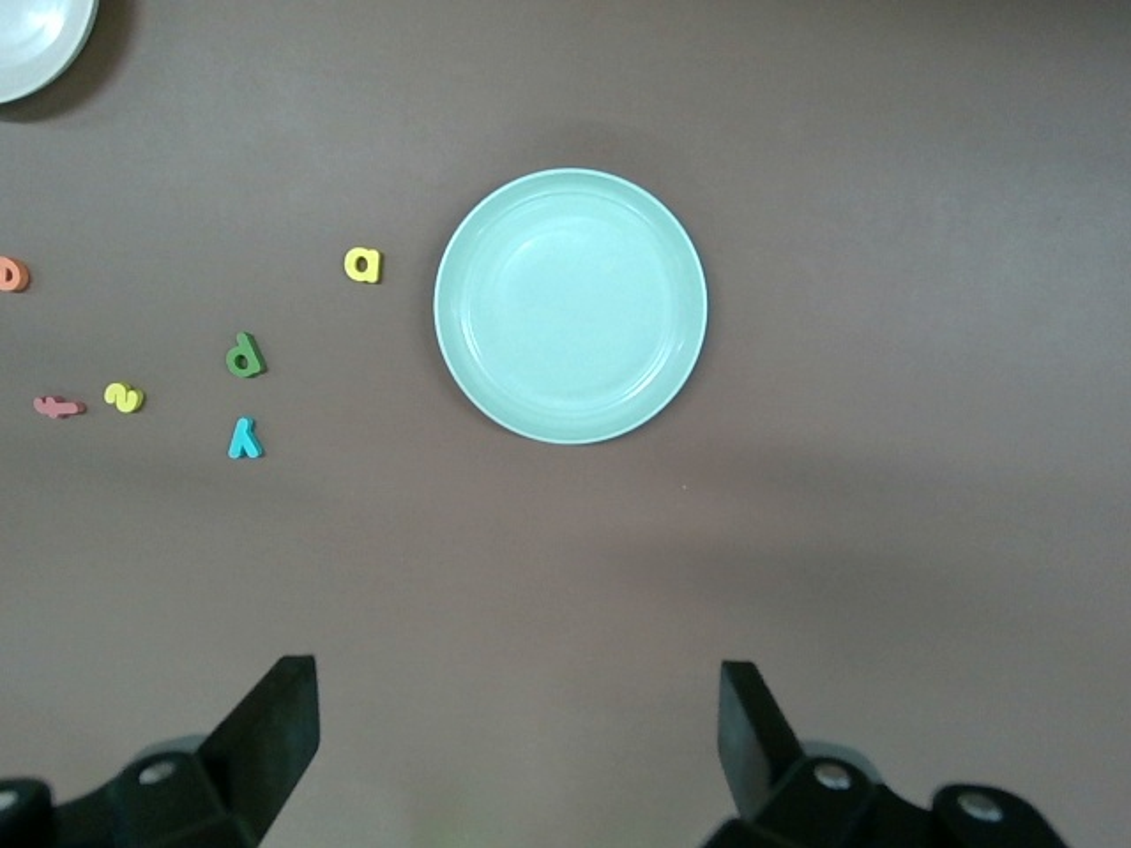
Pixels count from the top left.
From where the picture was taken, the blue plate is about 51.0 cm away.
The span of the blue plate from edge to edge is 19.8 cm.
